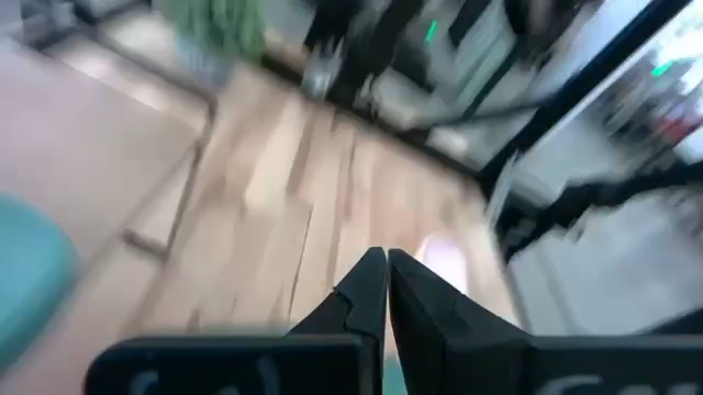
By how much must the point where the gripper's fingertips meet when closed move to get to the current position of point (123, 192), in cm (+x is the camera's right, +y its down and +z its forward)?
(-13.9, -2.4, 8.7)

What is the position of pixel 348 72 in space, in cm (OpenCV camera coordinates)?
(-1.0, -23.4, 64.5)

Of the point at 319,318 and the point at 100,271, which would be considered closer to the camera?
the point at 319,318

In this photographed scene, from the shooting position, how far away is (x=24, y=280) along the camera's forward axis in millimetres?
122

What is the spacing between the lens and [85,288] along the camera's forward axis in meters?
0.281

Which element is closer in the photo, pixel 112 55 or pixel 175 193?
pixel 175 193

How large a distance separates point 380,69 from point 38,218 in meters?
0.564

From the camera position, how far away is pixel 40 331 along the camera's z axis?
0.129 metres

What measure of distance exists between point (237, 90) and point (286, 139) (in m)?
0.119

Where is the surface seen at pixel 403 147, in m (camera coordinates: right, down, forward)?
(0.098, -0.108, 0.712)

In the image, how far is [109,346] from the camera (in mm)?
263

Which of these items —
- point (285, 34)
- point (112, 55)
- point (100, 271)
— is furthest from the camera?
point (285, 34)

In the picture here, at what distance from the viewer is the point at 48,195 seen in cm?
17.2

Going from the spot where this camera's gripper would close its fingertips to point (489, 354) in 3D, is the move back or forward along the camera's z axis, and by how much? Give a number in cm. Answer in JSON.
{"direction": "back", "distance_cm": 6.6}

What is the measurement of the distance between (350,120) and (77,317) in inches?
20.61

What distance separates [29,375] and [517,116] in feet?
2.479

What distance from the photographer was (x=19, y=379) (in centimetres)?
22.9

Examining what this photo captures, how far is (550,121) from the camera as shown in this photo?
0.650 metres

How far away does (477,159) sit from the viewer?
2.582ft

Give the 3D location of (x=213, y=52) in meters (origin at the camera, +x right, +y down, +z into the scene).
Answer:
(-0.192, -0.204, 0.481)

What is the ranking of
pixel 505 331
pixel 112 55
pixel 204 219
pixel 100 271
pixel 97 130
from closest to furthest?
1. pixel 505 331
2. pixel 97 130
3. pixel 100 271
4. pixel 204 219
5. pixel 112 55

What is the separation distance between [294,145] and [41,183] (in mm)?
383

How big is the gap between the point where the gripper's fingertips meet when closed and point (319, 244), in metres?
0.333

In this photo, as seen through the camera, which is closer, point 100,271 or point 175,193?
point 100,271

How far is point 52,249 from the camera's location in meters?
0.132

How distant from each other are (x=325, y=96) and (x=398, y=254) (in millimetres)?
617

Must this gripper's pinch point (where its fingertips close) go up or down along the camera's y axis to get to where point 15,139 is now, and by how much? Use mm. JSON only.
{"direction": "up", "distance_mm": 51}
